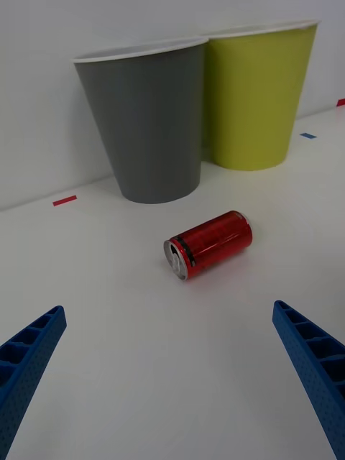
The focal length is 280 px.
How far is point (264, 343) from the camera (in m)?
0.26
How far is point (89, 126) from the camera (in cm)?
54.0
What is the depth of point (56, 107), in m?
0.50
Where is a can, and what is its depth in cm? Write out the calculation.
Pixel: (210, 242)
Edges: (169, 263), (249, 226)
Size in the image = √((249 - 169)² + (263 - 226)²) = 88 px
Actual size ≈ 10.8 cm
Depth = focal length × actual size / size in the image = 280 × 10.8 / 88 = 34.4 cm
